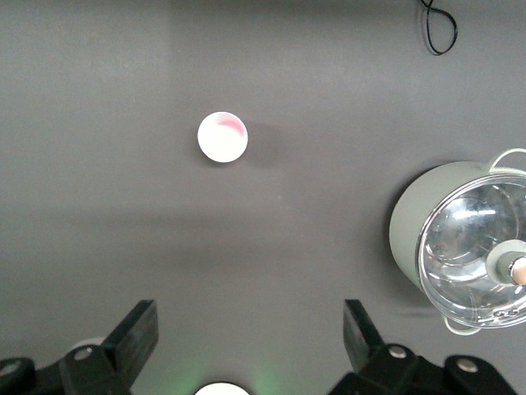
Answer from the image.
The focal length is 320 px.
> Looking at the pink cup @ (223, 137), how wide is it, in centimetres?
8.6 cm.
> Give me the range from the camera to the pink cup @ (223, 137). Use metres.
0.560 m.
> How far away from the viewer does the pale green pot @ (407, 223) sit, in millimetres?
521 mm.
